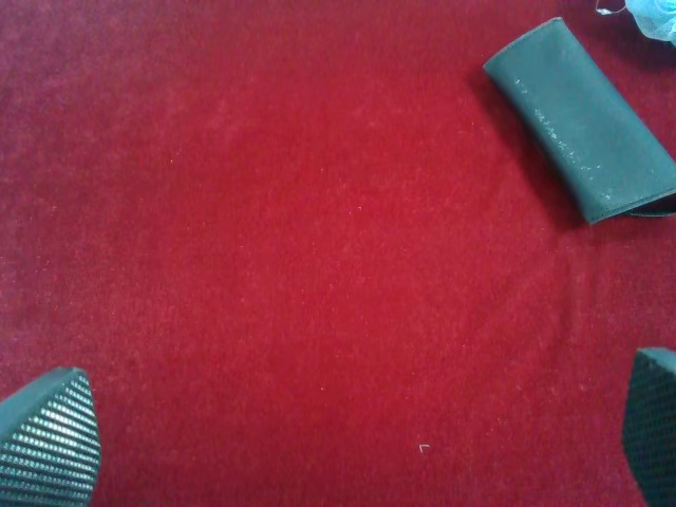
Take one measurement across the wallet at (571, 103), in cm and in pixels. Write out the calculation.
Physical size ≈ 16.7 cm
Opposite edges: (524, 33), (647, 216)
Size in pixels = √((647 − 524)² + (216 − 33)²) = 220 px
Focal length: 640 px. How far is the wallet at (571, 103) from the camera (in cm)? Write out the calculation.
Depth = focal length × physical size / size in pixels = 640 × 16.7 / 220 = 48.6 cm
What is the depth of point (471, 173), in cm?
46.3
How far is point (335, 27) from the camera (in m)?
0.551
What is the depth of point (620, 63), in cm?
52.5
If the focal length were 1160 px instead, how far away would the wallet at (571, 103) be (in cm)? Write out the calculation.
Depth = focal length × physical size / size in pixels = 1160 × 16.7 / 220 = 88.1 cm
